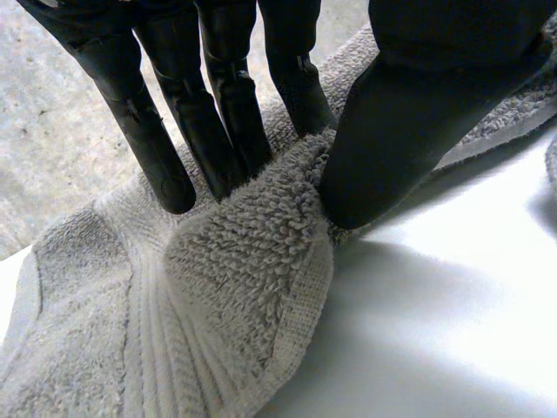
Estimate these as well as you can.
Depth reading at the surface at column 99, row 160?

22.7 in

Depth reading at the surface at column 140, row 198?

7.9 in

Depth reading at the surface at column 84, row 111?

22.1 in

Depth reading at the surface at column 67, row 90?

21.4 in

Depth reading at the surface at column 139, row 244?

7.5 in

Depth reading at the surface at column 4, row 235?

19.4 in

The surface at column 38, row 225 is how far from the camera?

20.5 in

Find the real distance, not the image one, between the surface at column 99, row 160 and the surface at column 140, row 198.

17.5 in

